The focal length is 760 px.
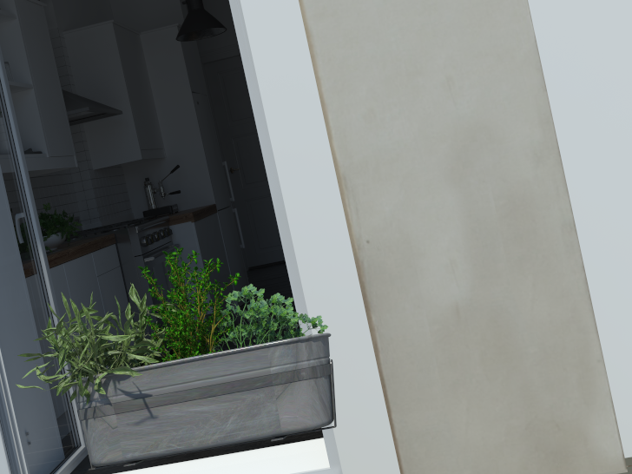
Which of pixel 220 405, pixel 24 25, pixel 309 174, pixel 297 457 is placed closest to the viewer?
pixel 220 405

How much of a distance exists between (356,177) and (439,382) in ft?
2.14

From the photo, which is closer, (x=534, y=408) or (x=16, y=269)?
(x=534, y=408)

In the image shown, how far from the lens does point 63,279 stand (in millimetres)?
3937

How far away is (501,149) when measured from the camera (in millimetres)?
2219

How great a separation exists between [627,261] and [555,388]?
0.43m

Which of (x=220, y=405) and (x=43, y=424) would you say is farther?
(x=43, y=424)

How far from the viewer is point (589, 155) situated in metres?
2.29

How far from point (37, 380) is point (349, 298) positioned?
6982mm

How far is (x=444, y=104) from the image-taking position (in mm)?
2215

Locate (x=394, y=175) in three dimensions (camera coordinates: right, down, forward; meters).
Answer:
(0.23, -0.18, 2.25)

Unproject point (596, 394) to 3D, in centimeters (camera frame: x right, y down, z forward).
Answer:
(81, 45, 228)

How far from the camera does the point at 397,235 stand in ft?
7.46

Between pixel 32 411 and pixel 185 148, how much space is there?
4.31 m

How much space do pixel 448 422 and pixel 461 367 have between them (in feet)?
0.55

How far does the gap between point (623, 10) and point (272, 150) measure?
114cm

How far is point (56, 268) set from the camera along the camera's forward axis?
388 centimetres

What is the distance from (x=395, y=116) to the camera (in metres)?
2.23

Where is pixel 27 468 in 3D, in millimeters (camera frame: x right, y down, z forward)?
(-1036, 826, 2789)

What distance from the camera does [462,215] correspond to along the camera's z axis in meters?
2.25

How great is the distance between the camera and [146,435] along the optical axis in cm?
135

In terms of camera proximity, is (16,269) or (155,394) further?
(16,269)

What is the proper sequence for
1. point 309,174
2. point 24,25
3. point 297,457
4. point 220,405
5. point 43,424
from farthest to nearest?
point 43,424
point 24,25
point 297,457
point 309,174
point 220,405
